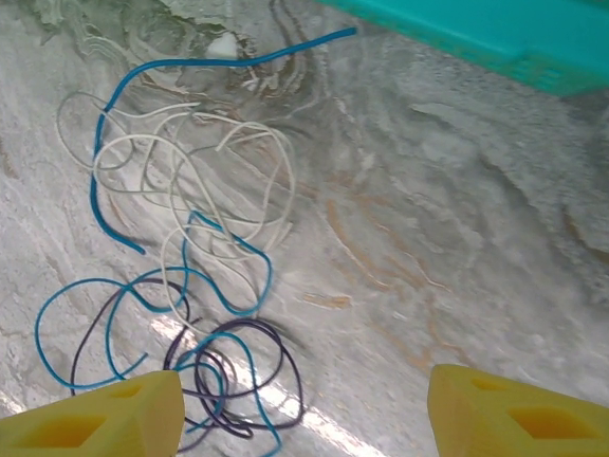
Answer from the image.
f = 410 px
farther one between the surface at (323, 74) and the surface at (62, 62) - the surface at (62, 62)
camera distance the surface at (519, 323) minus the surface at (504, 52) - 3.5 inches
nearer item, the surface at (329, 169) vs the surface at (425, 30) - the surface at (425, 30)
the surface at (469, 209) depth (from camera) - 7.4 inches
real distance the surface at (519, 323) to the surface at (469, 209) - 2.1 inches
